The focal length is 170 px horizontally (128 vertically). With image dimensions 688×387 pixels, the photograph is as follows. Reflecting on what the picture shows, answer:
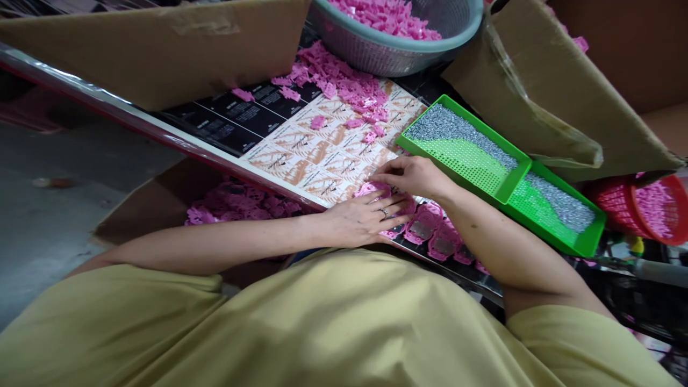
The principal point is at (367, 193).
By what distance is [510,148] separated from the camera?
333 millimetres

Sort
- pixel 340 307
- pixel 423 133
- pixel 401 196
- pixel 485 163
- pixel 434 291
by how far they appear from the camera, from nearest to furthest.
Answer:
pixel 340 307 → pixel 434 291 → pixel 401 196 → pixel 423 133 → pixel 485 163

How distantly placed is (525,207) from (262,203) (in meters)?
0.746

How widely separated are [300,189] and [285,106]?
0.175 meters

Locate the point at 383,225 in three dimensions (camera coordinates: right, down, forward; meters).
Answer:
(0.023, 0.061, 0.241)

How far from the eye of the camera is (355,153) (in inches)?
11.02

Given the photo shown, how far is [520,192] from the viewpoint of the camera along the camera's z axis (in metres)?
0.356

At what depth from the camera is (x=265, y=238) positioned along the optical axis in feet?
0.619

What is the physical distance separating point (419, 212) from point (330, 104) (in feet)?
0.920

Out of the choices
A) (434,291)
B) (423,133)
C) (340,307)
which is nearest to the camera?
(340,307)

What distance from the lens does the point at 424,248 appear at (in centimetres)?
28.5

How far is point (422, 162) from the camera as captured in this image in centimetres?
22.2

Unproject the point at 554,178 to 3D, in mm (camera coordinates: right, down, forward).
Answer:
(392, -38, 359)

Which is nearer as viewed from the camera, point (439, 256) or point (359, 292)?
point (359, 292)

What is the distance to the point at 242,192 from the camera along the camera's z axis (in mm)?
593

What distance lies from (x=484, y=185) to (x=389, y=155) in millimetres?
200

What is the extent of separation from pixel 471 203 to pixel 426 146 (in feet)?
0.545

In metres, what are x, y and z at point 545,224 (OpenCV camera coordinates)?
(0.378, 0.088, 0.362)

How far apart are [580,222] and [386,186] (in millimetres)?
467

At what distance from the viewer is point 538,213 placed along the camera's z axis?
0.358 m

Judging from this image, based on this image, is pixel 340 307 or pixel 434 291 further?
pixel 434 291

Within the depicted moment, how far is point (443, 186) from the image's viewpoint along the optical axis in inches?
8.19

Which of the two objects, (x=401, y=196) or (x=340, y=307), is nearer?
(x=340, y=307)
